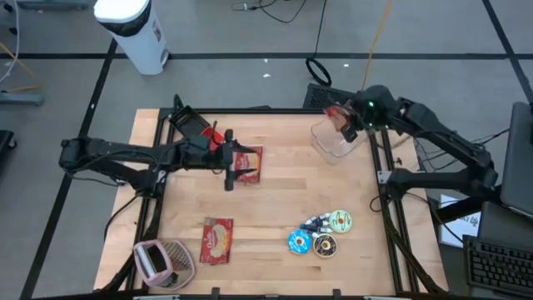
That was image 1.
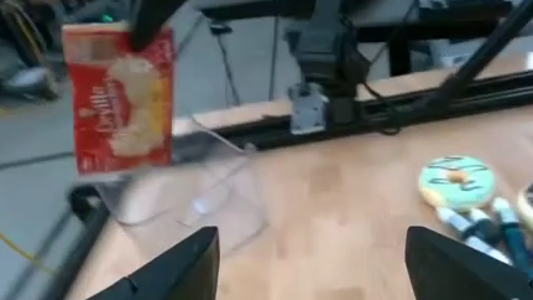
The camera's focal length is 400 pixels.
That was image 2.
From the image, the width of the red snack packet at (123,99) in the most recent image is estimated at 10 cm.
